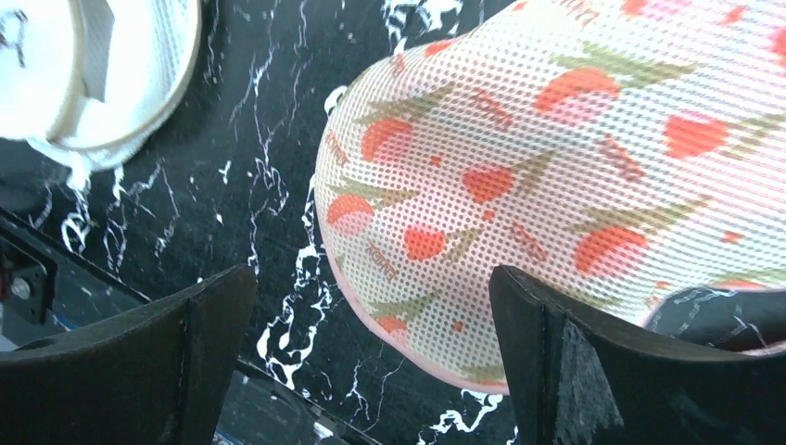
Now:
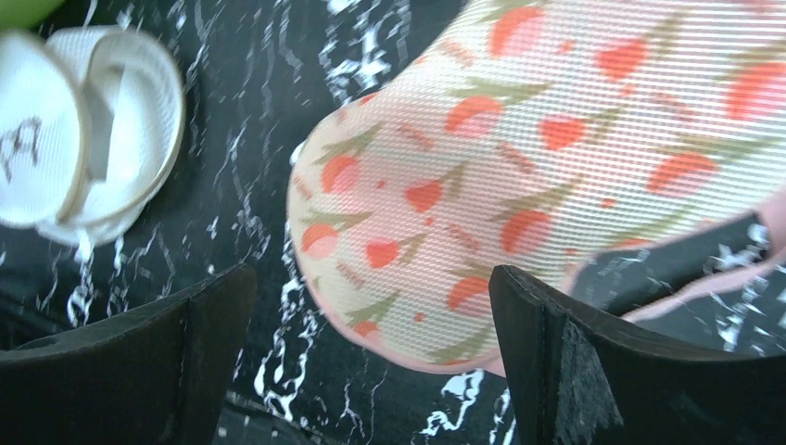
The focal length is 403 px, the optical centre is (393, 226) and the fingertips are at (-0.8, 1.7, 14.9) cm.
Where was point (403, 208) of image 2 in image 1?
[457, 194]
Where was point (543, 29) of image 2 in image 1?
out of view
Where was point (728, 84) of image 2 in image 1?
out of view
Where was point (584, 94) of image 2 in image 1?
[739, 87]
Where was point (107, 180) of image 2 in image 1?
[106, 100]
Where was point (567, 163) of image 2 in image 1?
[688, 177]
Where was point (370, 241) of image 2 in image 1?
[410, 226]
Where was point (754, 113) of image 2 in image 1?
out of view
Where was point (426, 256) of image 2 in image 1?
[478, 257]
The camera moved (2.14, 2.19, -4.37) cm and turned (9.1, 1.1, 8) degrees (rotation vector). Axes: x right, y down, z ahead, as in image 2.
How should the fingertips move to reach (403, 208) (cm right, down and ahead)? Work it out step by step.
Same point in image 1: (457, 194)
Lens distortion: small
With the camera's turn undone = (457, 194) rotated by (-9.1, -1.1, -8) degrees = (448, 250)
Disparity in x = 448 - 403 = 45 px
Pixels from centre = 448 - 393 = 55 px
Depth = (focal length * move right - pixels from centre * move ahead) / disparity = (403 * 2.14 - 55 * (-4.37)) / 45 = (862.42 - (-240.35)) / 45 = 1102.77 / 45 = 24.5 cm
Right of the camera = (x - centre x) * depth / focal length = (403 - 393) * 24.5 / 403 = 0.6 cm
Down from the camera = (y - centre y) * depth / focal length = (208 - 226) * 24.5 / 403 = -1.1 cm
Offset = (right, down, depth) - fingertips = (0.6, -1.1, 24.5) - (-0.8, 1.7, 14.9) = (1.4, -2.8, 9.6) cm
Would closing now pinch that exact spot? no
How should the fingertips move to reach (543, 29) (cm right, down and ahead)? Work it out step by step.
Same point in image 1: out of view, so can't triangulate
Depth by eye ≈ 19.7 cm
Right of the camera ≈ 7.4 cm
Down from the camera ≈ -9.8 cm
Offset = (right, down, depth) - fingertips = (7.4, -9.8, 19.7) - (-0.8, 1.7, 14.9) = (8.2, -11.5, 4.8) cm
Would closing now pinch that exact spot? no
